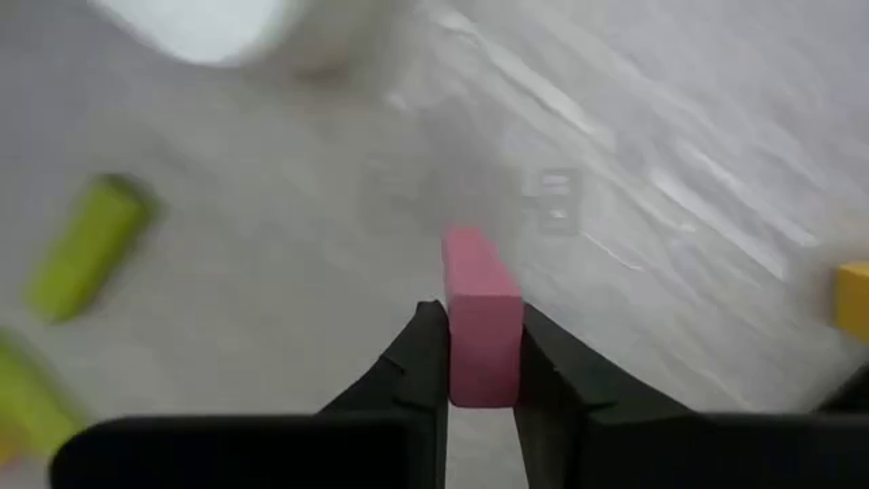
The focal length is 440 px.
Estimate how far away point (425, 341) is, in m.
0.080
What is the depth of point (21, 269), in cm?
23.5
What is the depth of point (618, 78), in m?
0.189
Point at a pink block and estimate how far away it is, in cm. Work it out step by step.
Position in the image: (484, 296)
Endpoints: (450, 319), (522, 315)
Span in the image = sqrt((522 - 450)^2 + (319 - 315)^2) = 72 px
Actual span ≈ 1.4 cm
Depth = focal length * actual span / span in the image = 440 * 1.4 / 72 = 8.6 cm
